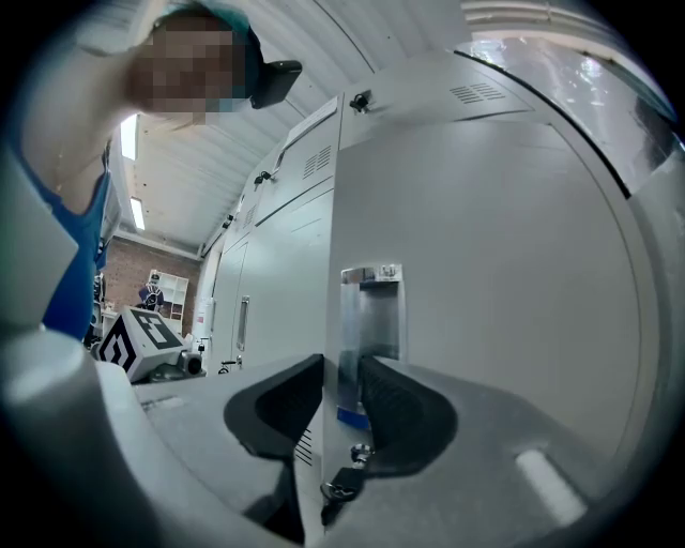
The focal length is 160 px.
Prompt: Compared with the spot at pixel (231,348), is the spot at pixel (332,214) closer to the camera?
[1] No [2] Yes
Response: 2

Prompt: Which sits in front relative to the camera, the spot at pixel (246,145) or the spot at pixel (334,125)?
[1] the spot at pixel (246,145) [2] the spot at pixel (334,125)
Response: 2

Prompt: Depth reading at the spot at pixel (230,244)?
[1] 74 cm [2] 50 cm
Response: 2

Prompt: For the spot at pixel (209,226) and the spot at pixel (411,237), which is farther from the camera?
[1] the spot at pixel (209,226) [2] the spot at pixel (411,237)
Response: 1

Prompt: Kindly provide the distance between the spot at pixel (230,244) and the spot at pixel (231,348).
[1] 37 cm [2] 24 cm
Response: 1

